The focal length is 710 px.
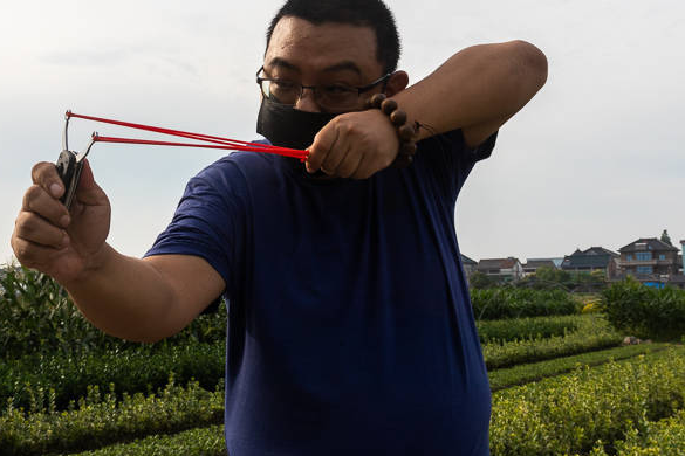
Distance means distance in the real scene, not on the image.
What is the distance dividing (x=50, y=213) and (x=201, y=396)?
8.87 meters

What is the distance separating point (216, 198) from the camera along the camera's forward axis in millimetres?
1289

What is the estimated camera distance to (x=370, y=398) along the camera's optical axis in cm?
125

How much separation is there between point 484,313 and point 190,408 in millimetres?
19180

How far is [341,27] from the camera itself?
54.3 inches

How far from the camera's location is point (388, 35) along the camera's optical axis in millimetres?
1496

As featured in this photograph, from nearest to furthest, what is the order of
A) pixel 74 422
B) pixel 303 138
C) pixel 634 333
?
pixel 303 138, pixel 74 422, pixel 634 333

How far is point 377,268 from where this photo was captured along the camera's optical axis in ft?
4.47

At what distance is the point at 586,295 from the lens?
4680 centimetres

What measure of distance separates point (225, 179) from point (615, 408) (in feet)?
24.0

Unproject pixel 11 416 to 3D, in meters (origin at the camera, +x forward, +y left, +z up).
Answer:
(7.47, 3.52, -2.00)

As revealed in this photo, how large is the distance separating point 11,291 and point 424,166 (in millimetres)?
11137

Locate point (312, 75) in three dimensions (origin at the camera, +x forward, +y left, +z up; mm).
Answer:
(1391, 61, 303)

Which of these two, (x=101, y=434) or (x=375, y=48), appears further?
(x=101, y=434)

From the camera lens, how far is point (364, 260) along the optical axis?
4.42 ft

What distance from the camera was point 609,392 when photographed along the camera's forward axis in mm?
8204

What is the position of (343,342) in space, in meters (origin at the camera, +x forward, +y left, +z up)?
(1.26, 0.00, -0.20)

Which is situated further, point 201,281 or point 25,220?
point 201,281

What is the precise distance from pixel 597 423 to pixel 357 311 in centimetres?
647

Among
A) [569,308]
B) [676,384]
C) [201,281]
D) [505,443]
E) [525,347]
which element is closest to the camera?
[201,281]

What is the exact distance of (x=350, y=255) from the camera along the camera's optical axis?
4.44 ft

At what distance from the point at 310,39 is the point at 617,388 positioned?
803 cm

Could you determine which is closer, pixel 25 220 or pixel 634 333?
pixel 25 220
